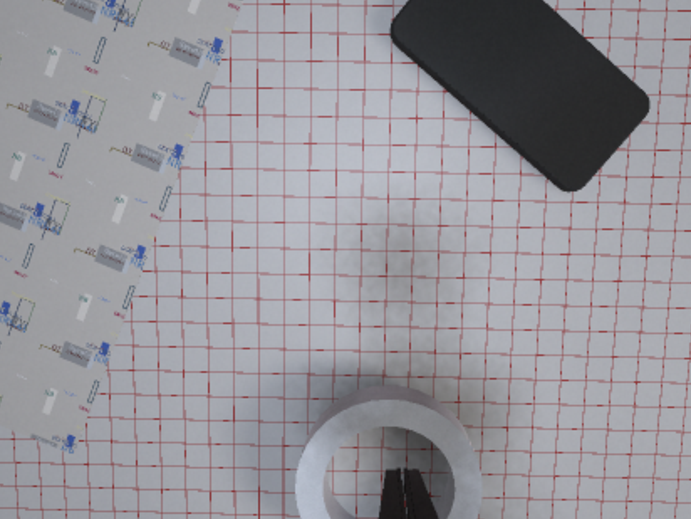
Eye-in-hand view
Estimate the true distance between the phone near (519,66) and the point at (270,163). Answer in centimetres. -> 14.9 cm.
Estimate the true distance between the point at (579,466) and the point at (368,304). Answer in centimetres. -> 16.4 cm.
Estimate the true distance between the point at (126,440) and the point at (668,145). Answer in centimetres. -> 36.8 cm.
